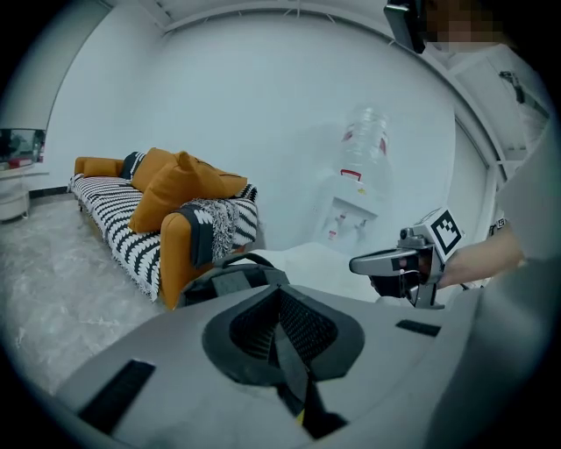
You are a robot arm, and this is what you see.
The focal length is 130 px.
Is it the white wall @ [264, 104] or the bottle @ [364, 141] that's farther from the camera?
[A] the bottle
[B] the white wall
B
Is it the orange sofa @ [171, 253] or the fringed throw @ [218, 224] that's farther from the camera?
[A] the fringed throw
[B] the orange sofa
A
Is it the spot at [177, 124] or the spot at [347, 265] that's farther from the camera?
[A] the spot at [177, 124]
[B] the spot at [347, 265]
A
